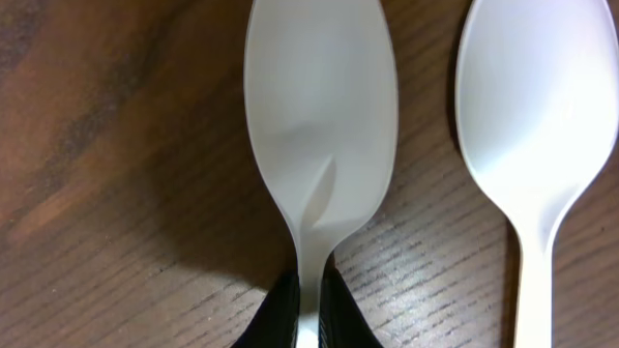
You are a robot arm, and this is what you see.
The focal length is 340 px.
Find the distance between point (267, 229) and the camera. I need it in m. Just the number.
0.09
Is point (359, 17) out past 0.03 metres from the camera? Answer yes or no.
Yes
Could you tell me how far apart point (607, 205) and point (312, 149) really are? I need it in m. Just the number.
0.08
Does point (607, 205) fall at a range of less than 0.06 metres from the camera? Answer yes or no.
No
